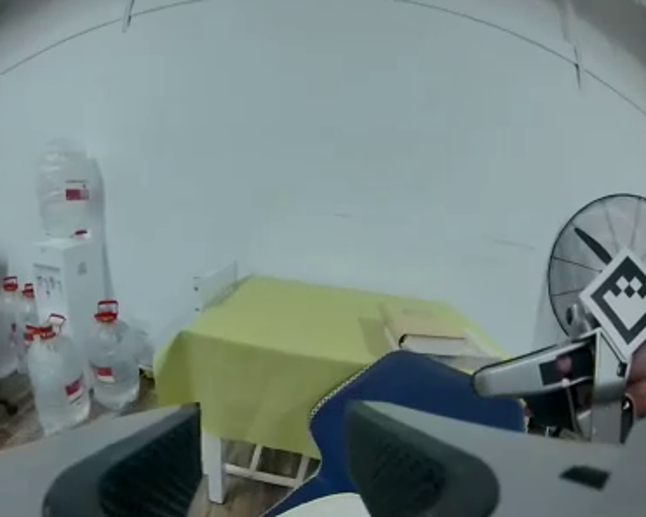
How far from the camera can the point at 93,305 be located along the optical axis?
1.153 meters

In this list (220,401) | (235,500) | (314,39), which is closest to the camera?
(220,401)

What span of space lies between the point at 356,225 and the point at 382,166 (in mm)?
289

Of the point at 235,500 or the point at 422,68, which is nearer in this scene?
the point at 235,500

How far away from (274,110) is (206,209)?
1.867 ft

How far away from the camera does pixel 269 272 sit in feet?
4.082

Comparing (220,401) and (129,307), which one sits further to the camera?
(129,307)

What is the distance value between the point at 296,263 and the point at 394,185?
1.869ft

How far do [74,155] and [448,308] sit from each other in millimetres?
2022

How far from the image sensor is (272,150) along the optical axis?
1.143 metres

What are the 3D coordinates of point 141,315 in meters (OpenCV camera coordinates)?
(-1.053, 0.336, 1.299)

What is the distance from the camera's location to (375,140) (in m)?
1.135

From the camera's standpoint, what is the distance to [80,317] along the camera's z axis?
3.462 feet

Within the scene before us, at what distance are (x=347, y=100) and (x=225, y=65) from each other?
61.2 cm

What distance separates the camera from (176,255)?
1232 mm

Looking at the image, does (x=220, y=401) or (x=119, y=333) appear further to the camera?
(x=119, y=333)

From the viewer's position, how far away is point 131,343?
1.171 m

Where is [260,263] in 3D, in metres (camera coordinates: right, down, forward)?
(-0.299, 0.024, 1.237)

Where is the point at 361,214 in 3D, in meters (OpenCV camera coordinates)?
(0.174, -0.196, 1.195)

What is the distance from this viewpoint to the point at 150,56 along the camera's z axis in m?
1.038

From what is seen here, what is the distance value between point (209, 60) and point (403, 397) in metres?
1.555

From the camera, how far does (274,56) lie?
106.2cm

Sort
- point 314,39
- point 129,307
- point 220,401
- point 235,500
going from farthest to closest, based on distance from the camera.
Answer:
point 129,307 > point 314,39 > point 235,500 > point 220,401
